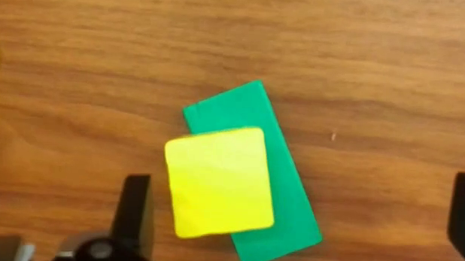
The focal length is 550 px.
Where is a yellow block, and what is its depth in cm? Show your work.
Pixel: (220, 184)
Edges: (213, 133), (225, 232)
Size in the image = sqrt((225 - 213)^2 + (232 - 133)^2) = 100 px
Real size ≈ 3.1 cm
Depth = focal length * real size / size in the image = 550 * 3.1 / 100 = 17.1 cm
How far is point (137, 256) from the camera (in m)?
0.110
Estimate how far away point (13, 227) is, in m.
0.229
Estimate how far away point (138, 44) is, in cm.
22.2
